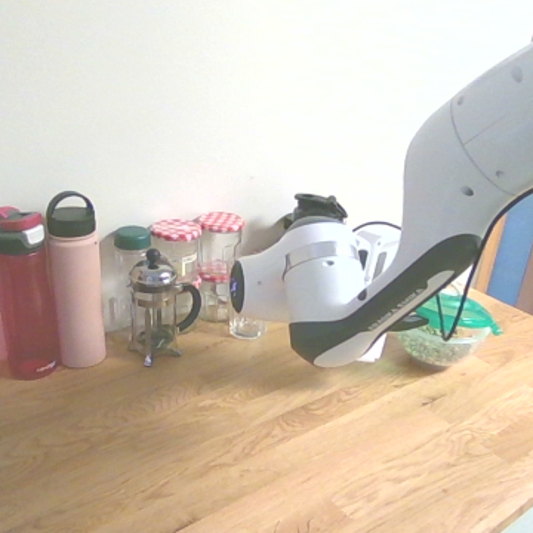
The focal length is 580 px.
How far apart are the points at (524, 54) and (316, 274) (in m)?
0.305
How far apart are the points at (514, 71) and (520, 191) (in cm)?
9.8
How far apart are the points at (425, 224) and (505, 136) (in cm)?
10.3
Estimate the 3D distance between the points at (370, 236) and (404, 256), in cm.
26.1
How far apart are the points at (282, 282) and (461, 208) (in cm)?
26.7
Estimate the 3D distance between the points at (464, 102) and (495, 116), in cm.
3.5
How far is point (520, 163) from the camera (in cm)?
46.0
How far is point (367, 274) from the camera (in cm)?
80.1
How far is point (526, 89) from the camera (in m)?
0.434
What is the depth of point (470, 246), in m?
0.527
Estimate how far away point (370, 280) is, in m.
0.824
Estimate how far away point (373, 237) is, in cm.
80.2
